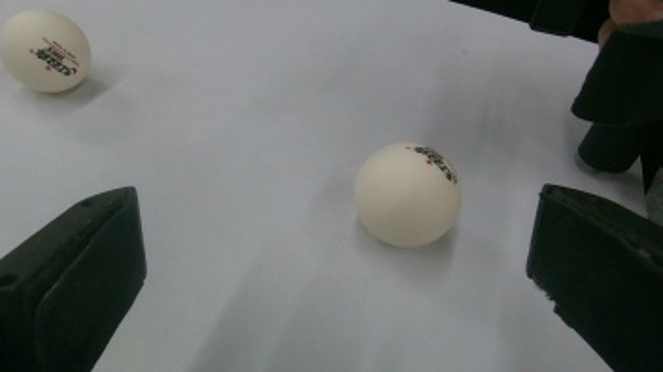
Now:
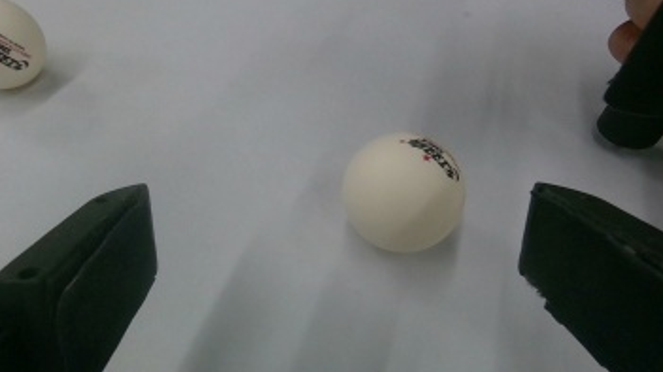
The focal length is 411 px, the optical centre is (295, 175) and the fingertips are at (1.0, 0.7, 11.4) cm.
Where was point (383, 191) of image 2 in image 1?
[390, 189]
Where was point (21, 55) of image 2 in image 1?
[72, 63]
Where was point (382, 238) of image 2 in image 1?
[387, 233]
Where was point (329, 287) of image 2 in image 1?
[339, 277]
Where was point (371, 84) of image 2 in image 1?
[378, 105]
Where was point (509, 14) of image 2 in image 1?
[502, 53]
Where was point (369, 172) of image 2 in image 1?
[377, 174]
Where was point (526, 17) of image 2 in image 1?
[517, 58]
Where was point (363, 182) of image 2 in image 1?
[372, 182]
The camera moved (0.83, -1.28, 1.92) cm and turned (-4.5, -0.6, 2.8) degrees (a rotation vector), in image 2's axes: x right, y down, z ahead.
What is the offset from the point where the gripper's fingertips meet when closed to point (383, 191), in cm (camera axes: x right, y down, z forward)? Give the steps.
Same point in image 1: (390, 189)
Lens distortion: small
With the camera's turn undone = (390, 189) rotated by (4.5, 0.6, -2.8) degrees = (394, 152)
Disparity in y = 152 - 191 = -39 px
Pixels from centre = 152 - 175 = -23 px
Depth = (focal length × move down - pixels from centre × move ahead) / disparity = (411 × (-1.28) - (-23) × 1.92) / (-39) = (-526.08 - (-44.16)) / (-39) = -481.92 / (-39) = 12.4 cm
Right of the camera = (x - centre x) × depth / focal length = (383 - 295) × 12.4 / 411 = 2.7 cm
Down from the camera = (y - centre y) × depth / focal length = (191 - 175) × 12.4 / 411 = 0.5 cm
From the fingertips = (right, down, depth) - fingertips = (2.7, 0.5, 12.4) - (1.0, 0.7, 11.4) = (1.7, -0.2, 1.0) cm
Between the fingers? maybe
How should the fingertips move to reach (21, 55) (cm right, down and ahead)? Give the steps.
Same point in image 1: (72, 63)
Lens distortion: small
With the camera's turn undone = (72, 63) rotated by (4.5, 0.6, -2.8) degrees = (66, 40)
Disparity in x = 66 - 21 = 45 px
Pixels from centre = 66 - 295 = -229 px
Depth = (focal length × move right - pixels from centre × move ahead) / disparity = (411 × 0.83 - (-229) × 1.92) / 45 = (341.13 - (-439.68)) / 45 = 780.81 / 45 = 17.4 cm
Right of the camera = (x - centre x) × depth / focal length = (21 - 295) × 17.4 / 411 = -11.6 cm
Down from the camera = (y - centre y) × depth / focal length = (55 - 175) × 17.4 / 411 = -5.1 cm
From the fingertips = (right, down, depth) - fingertips = (-11.6, -5.1, 17.4) - (1.0, 0.7, 11.4) = (-12.6, -5.8, 6.0) cm
Between the fingers? no
